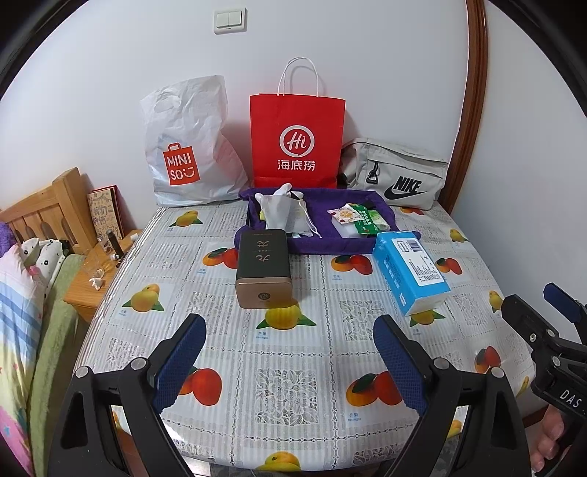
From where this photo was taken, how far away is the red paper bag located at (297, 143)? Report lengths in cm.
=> The depth is 50.7 cm.
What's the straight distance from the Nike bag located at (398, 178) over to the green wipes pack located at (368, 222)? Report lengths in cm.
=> 20.7 cm
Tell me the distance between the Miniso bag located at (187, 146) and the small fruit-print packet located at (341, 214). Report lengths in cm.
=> Around 37.2 cm, point to point.
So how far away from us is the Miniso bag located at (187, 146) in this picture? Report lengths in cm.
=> The Miniso bag located at (187, 146) sits about 41.6 cm away.
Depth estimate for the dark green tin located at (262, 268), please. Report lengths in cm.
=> The dark green tin located at (262, 268) sits about 32.4 cm away.
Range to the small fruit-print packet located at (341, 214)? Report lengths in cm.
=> About 47.7 cm from the camera.
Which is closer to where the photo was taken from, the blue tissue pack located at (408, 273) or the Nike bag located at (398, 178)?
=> It looks like the blue tissue pack is nearer.
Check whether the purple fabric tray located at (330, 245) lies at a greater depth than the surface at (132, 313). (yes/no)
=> yes
